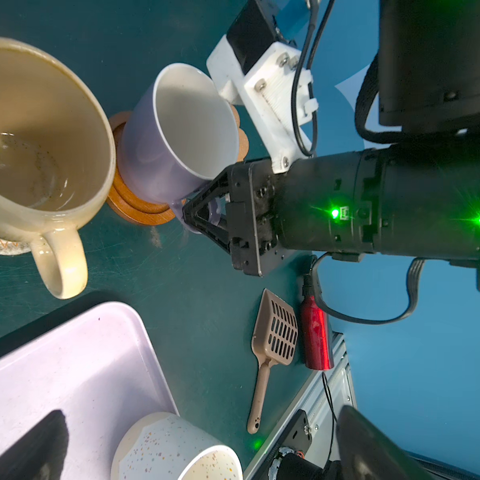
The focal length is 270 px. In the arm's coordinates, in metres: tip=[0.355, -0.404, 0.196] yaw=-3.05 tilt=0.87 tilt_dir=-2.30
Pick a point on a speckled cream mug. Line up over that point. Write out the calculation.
Speckled cream mug: pixel (13, 149)
Spot straight below the gripper: (59, 343)
Gap right in the picture ≈ -0.040 m
Gap up in the picture ≈ 0.144 m
Picture right, in the arm's axes = (cos(yaw), sin(yaw)) = (cos(-3.05), sin(-3.05)) = (-0.996, -0.091)
Picture up, in the arm's axes = (-sin(yaw), cos(yaw)) = (0.091, -0.996)
Move = gap right * picture right + gap up * picture up = -0.040 * (-0.996, -0.091) + 0.144 * (0.091, -0.996) = (0.053, -0.140) m
New position = tip + move = (0.355, -0.404) + (0.053, -0.140) = (0.408, -0.544) m
Distance to move = sqrt(0.053^2 + (-0.140)^2) = 0.150 m
Lined up before moving (within 0.02 m)? 0.150 >= 0.02, so no
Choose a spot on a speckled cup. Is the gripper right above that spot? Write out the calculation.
Speckled cup: pixel (165, 449)
Spot straight below the gripper: (59, 343)
Gap right in the picture ≈ 0.067 m
Gap up in the picture ≈ -0.080 m
Picture right, in the arm's axes = (cos(yaw), sin(yaw)) = (cos(-3.05), sin(-3.05)) = (-0.996, -0.091)
Picture up, in the arm's axes = (-sin(yaw), cos(yaw)) = (0.091, -0.996)
Move = gap right * picture right + gap up * picture up = 0.067 * (-0.996, -0.091) + (-0.080) * (0.091, -0.996) = (-0.074, 0.074) m
New position = tip + move = (0.355, -0.404) + (-0.074, 0.074) = (0.281, -0.330) m
Distance to move = sqrt((-0.074)^2 + 0.074^2) = 0.105 m
Lined up (within 0.02 m)? 0.105 >= 0.02, so no
